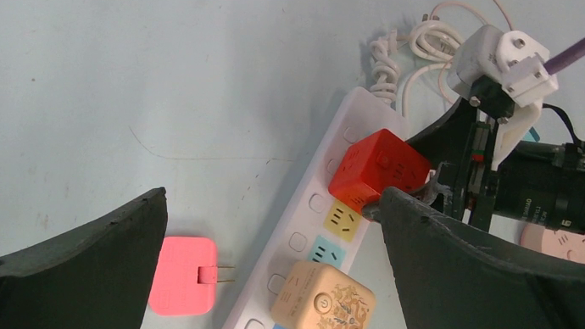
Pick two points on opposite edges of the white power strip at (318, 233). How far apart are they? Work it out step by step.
Real size: about 8.0 cm
Edges: (283, 215), (355, 253)
Apparent size = sqrt((355 - 283)^2 + (253 - 215)^2) = 81 px
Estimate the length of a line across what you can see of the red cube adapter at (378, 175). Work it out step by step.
Real size: about 7.9 cm
Edges: (354, 210), (404, 141)
Apparent size = sqrt((404 - 354)^2 + (210 - 141)^2) = 85 px
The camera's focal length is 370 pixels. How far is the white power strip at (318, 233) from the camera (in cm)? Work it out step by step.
Depth = focal length * real size / apparent size = 370 * 8.0 / 81 = 36.5 cm
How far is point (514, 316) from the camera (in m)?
0.06
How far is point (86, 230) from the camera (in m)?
0.10
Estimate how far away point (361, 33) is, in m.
0.46
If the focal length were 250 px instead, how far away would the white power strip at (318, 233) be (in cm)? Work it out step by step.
Depth = focal length * real size / apparent size = 250 * 8.0 / 81 = 24.7 cm
